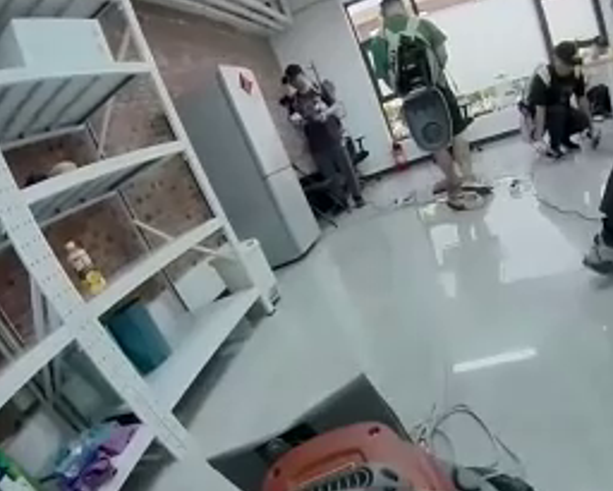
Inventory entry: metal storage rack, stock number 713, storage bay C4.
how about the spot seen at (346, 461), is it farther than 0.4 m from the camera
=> No.
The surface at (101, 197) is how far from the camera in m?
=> 1.95 m.
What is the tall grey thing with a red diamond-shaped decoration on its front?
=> A refrigerator
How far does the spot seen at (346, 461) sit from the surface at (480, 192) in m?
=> 2.46 m.
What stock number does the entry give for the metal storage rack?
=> Stock number 713
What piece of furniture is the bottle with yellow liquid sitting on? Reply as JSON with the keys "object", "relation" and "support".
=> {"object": "bottle with yellow liquid", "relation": "on", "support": "white metal shelving unit"}
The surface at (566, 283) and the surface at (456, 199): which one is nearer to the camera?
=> The surface at (566, 283).
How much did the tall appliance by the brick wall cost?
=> I can't tell its price from the photo.
